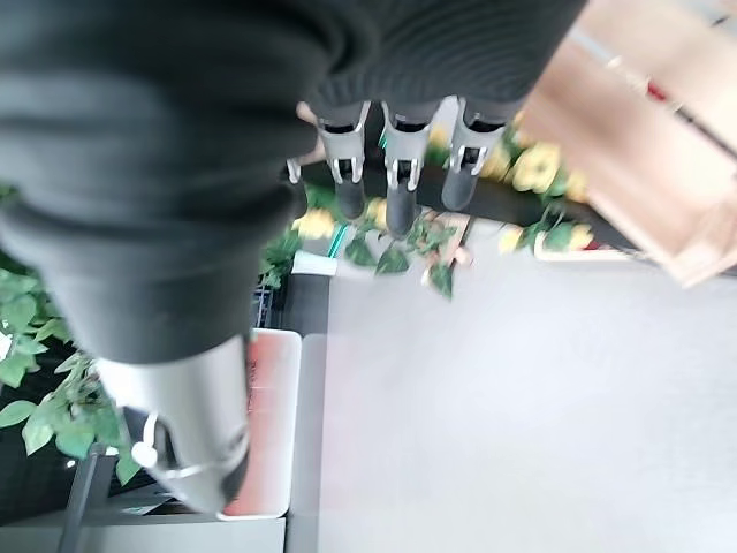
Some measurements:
The point at 106,95 lies at roughly 4.3 centimeters from the camera.
The point at 135,59 sits 4.2 centimeters from the camera.
From the viewpoint of this photo, the point at 150,326 is 6.2 centimeters away.
The real-world distance between the point at 318,156 and the point at 106,95 is approximately 20.8 centimeters.
The camera sees the point at 453,76 at a depth of 7.7 centimeters.
Between the point at 17,115 and the point at 318,156, the one closer to the camera is the point at 17,115.
Judging by eye, the point at 295,83 is 5.7 centimeters from the camera.
